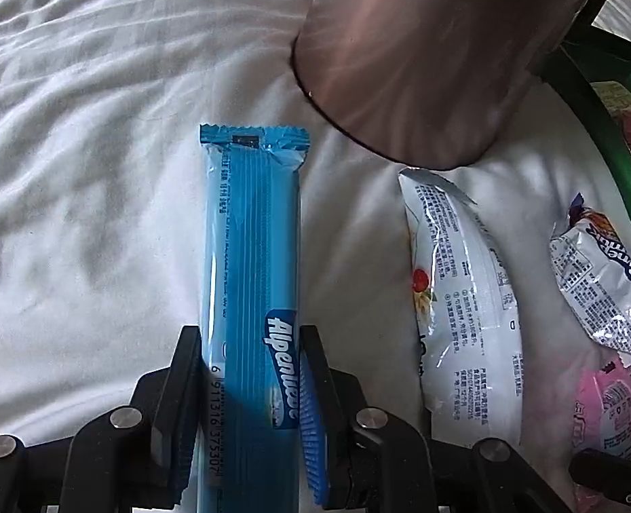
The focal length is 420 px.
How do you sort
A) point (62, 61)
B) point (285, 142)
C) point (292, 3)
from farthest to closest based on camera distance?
1. point (292, 3)
2. point (62, 61)
3. point (285, 142)

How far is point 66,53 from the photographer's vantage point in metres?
0.178

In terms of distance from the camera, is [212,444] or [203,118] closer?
[212,444]

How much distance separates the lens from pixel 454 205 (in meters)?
0.180

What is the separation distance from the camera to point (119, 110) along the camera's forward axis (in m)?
0.165

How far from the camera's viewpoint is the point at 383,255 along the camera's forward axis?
0.584ft

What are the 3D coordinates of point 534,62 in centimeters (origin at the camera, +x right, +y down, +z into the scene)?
(12.4, -10.0, 18.7)

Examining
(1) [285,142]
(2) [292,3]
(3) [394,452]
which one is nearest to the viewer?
(3) [394,452]

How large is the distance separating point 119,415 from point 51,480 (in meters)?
0.020

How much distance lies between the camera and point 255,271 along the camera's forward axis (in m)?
0.108

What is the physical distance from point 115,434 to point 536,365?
0.178 m

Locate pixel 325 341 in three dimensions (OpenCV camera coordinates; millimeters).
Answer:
(4, 31, 152)

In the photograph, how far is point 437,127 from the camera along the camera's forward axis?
21.3 cm

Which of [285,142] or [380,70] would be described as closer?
[285,142]

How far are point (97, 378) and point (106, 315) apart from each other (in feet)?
0.079

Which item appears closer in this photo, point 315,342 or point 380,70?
point 315,342

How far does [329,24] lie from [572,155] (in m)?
0.192

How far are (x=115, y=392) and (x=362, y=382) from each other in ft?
0.294

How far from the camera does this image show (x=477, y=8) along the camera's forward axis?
5.83 inches

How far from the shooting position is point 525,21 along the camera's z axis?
15.2 cm

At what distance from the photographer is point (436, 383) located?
0.159 metres

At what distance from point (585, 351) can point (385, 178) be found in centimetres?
14.2

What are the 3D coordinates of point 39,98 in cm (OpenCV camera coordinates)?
(-13.3, -7.7, 16.0)
